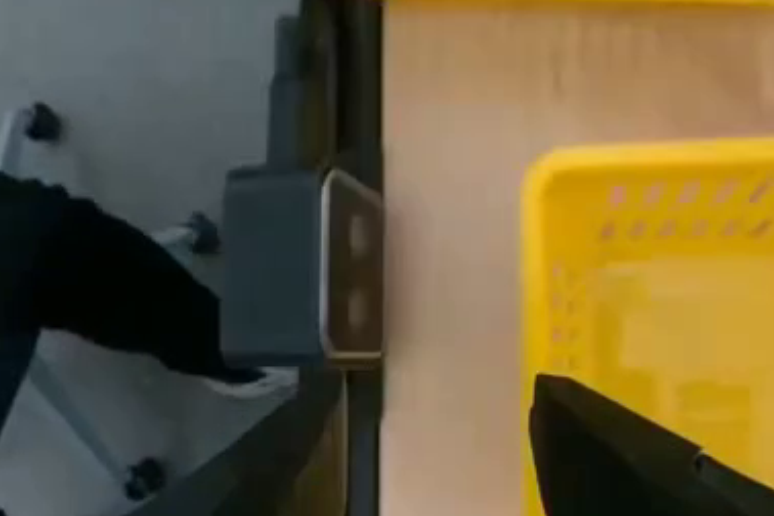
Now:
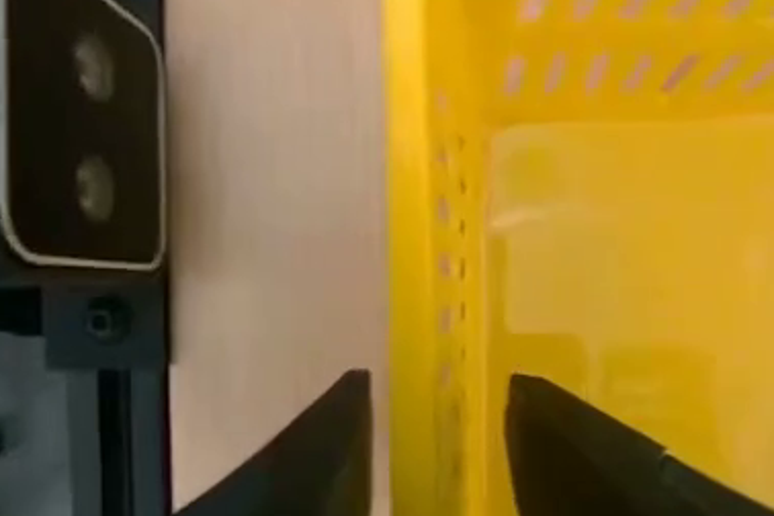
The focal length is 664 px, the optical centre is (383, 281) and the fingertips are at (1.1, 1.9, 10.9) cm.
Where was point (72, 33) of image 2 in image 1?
[348, 216]
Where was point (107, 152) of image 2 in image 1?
[363, 286]
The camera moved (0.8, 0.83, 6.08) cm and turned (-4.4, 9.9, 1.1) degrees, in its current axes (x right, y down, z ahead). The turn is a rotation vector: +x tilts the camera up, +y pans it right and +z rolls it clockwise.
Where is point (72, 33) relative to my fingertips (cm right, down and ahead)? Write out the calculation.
Match in image 1: (348, 216)
Lens distortion: small
With the camera's turn undone = (348, 216) rotated by (4.4, -9.9, -1.1) degrees = (228, 163)
Shift in x = 228 − 72 = 156 px
Pixels from centre = 228 − 383 = -155 px
Depth = (focal length × move right − pixels from centre × move ahead) / shift = (664 × 0.8 − (-155) × 6.08) / 156 = (531.2 − (-942.4)) / 156 = 1473.6 / 156 = 9.4 cm
Right of the camera = (x − centre x) × depth / focal length = (72 − 383) × 9.4 / 664 = -4.4 cm
Down from the camera = (y − centre y) × depth / focal length = (33 − 281) × 9.4 / 664 = -3.5 cm
Offset = (right, down, depth) − fingertips = (-4.4, -3.5, 9.4) − (1.1, 1.9, 10.9) = (-5.5, -5.4, -1.5) cm
Would the fingertips close on that exact spot? no
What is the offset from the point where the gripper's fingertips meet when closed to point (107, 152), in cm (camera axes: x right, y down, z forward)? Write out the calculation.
Match in image 1: (363, 286)
Lens distortion: small
With the camera's turn undone = (363, 286) rotated by (4.4, -9.9, -1.1) degrees = (246, 236)
Shift in x = 246 − 107 = 139 px
Pixels from centre = 246 − 383 = -137 px
Depth = (focal length × move right − pixels from centre × move ahead) / shift = (664 × 0.8 − (-137) × 6.08) / 139 = (531.2 − (-832.96)) / 139 = 1364.16 / 139 = 9.8 cm
Right of the camera = (x − centre x) × depth / focal length = (107 − 383) × 9.8 / 664 = -4.1 cm
Down from the camera = (y − centre y) × depth / focal length = (152 − 281) × 9.8 / 664 = -1.9 cm
Offset = (right, down, depth) − fingertips = (-4.1, -1.9, 9.8) − (1.1, 1.9, 10.9) = (-5.2, -3.8, -1.1) cm
Would the fingertips close on that exact spot? no
